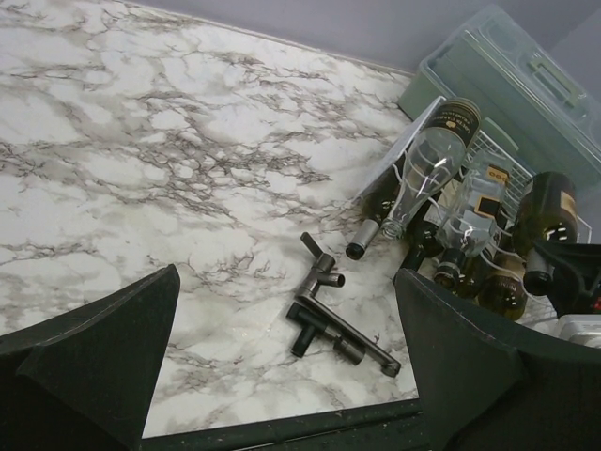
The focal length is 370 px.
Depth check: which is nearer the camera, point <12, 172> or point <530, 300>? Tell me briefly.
Weighing point <12, 172> against point <530, 300> for camera distance, the nearer is point <12, 172>.
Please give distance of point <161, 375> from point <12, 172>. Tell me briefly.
The distance separating point <161, 375> and point <12, 172> is roughly 0.327 m.
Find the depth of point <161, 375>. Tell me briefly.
The distance from the camera to point <161, 375> is 0.447 m.
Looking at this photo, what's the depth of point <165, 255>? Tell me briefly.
From where the picture was taken, point <165, 255> is about 0.506 m away.
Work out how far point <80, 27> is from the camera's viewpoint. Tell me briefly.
Point <80, 27> has a depth from the camera of 0.600 m.
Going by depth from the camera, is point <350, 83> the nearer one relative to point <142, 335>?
no
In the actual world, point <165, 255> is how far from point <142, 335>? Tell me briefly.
Going straight from point <165, 255> to point <142, 335> covers 0.415 m.
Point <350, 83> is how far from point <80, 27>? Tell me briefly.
The segment joining point <80, 27> and point <350, 83> has a length of 0.515 m.
